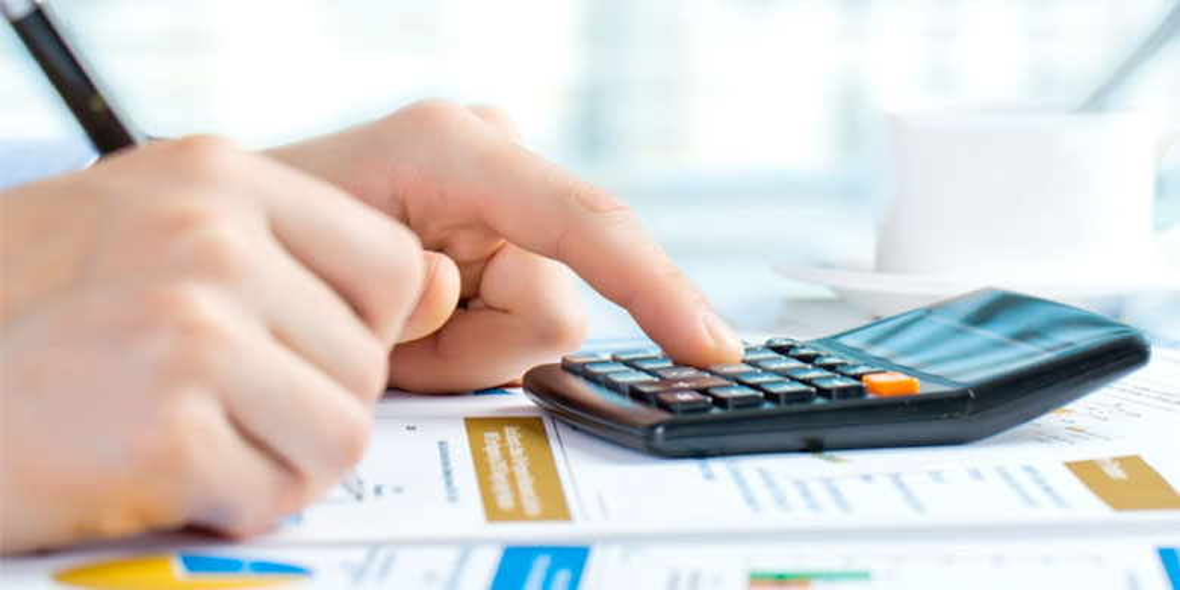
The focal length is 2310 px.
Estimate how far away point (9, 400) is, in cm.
43.9
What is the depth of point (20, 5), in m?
0.55
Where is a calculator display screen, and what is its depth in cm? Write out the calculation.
Location: (981, 335)
Opposite edges: (835, 341), (1126, 329)
Span in pixels = sqrt((1126 - 835)^2 + (341 - 329)^2) = 291 px
Actual span: about 7.1 cm
Distance from the camera = focal length * actual span / span in pixels = 2310 * 7.1 / 291 = 56.4 cm
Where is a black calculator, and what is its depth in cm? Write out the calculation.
Location: (850, 380)
Opposite edges: (537, 403), (1150, 348)
Span in pixels = sqrt((1150 - 537)^2 + (403 - 348)^2) = 615 px
Actual span: about 14.1 cm
Distance from the camera = focal length * actual span / span in pixels = 2310 * 14.1 / 615 = 53.0 cm
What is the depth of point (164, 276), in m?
0.44
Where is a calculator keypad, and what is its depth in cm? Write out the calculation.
Location: (740, 380)
Opposite edges: (562, 365), (919, 383)
Span in pixels = sqrt((919 - 562)^2 + (383 - 365)^2) = 357 px
Actual span: about 8.3 cm
Distance from the camera = focal length * actual span / span in pixels = 2310 * 8.3 / 357 = 53.7 cm
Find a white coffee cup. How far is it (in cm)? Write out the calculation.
Location: (1018, 198)
Opposite edges: (885, 198), (1152, 195)
Span in pixels = sqrt((1152 - 885)^2 + (198 - 195)^2) = 267 px
Actual span: about 8.1 cm
Distance from the camera = focal length * actual span / span in pixels = 2310 * 8.1 / 267 = 70.1 cm
